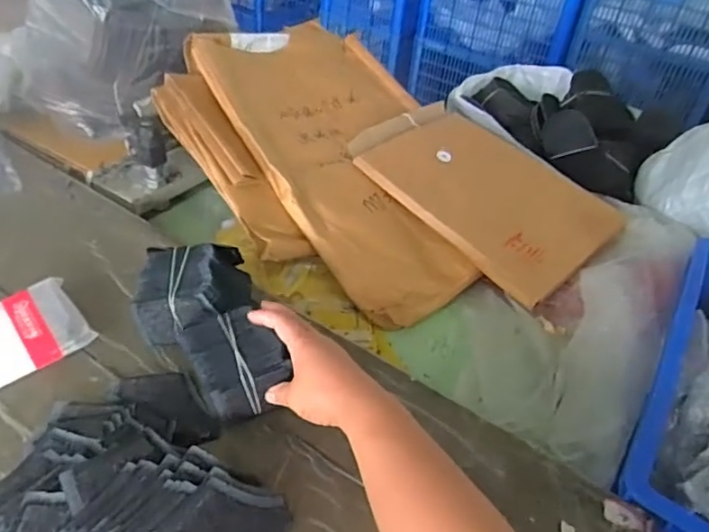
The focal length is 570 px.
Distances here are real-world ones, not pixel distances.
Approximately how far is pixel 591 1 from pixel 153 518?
2.203 metres

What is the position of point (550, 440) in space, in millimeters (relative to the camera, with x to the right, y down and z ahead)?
(210, 186, 604)

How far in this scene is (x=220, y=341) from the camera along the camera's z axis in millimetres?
537

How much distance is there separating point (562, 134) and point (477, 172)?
0.225 meters

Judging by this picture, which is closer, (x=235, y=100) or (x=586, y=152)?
(x=235, y=100)

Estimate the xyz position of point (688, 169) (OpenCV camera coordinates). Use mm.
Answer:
(490, -141, 828)

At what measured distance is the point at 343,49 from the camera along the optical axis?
3.308 ft

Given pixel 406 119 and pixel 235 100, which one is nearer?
pixel 235 100

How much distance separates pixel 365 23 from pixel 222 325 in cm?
227.0

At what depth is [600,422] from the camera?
614 mm

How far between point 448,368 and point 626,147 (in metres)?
0.636

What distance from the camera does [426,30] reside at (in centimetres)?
240.5

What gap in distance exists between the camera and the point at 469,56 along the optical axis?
237.2cm

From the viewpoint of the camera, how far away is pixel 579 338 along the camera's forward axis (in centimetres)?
68.3

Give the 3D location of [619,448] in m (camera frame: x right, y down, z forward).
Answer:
(0.273, 0.188, 0.583)

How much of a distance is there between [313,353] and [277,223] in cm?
28.1

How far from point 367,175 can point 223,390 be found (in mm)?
415

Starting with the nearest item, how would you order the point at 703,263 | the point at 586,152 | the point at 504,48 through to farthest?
the point at 703,263
the point at 586,152
the point at 504,48

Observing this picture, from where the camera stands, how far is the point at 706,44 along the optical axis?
73.25 inches

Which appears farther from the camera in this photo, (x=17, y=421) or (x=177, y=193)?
(x=177, y=193)

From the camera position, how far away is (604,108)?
1.141 metres

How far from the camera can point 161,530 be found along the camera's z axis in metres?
0.438

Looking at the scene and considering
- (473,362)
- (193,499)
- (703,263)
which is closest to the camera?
(193,499)
